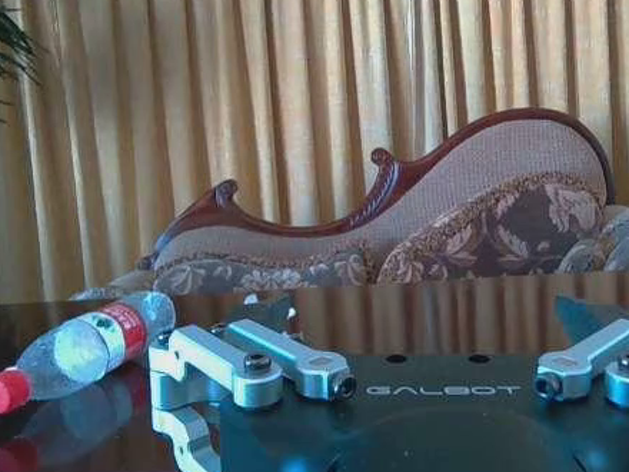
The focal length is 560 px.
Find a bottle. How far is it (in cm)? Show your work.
Pixel: (70, 358)
Edge pixels: (63, 325), (92, 380)
Apparent size = sqrt((92 - 63)^2 + (380 - 325)^2) = 62 px
Real size: about 6.0 cm
Distance = focal length * real size / apparent size = 560 * 6.0 / 62 = 54.2 cm
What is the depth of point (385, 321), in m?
0.663
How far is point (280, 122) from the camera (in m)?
2.528
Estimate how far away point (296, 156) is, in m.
2.526
